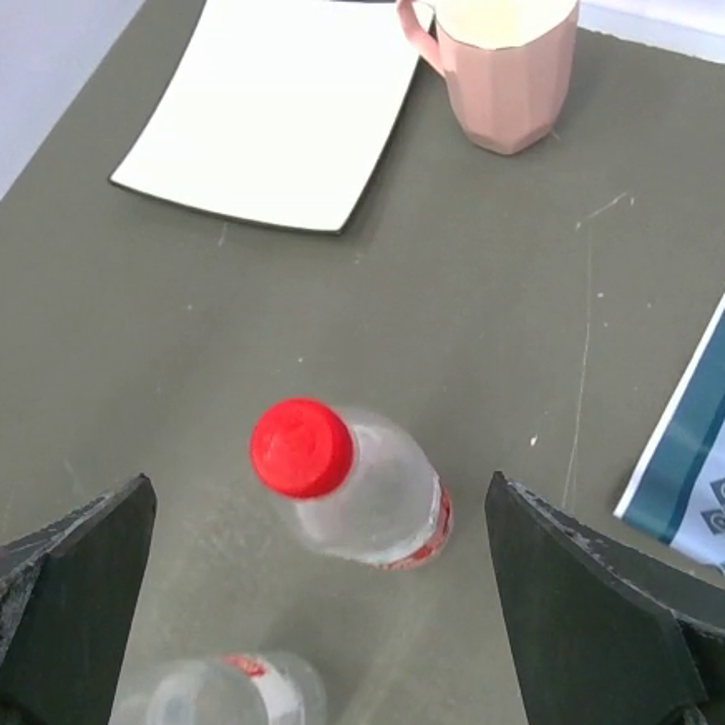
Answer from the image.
Straight-line check: does the red-capped bottle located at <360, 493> lie within 0.2 metres of the fingertips?
A) Yes B) No
A) Yes
In the direction the gripper is pointing, would moving 0.09 metres leave the fingertips short of the red cap located at <301, 448>?
A) No B) Yes
A) No
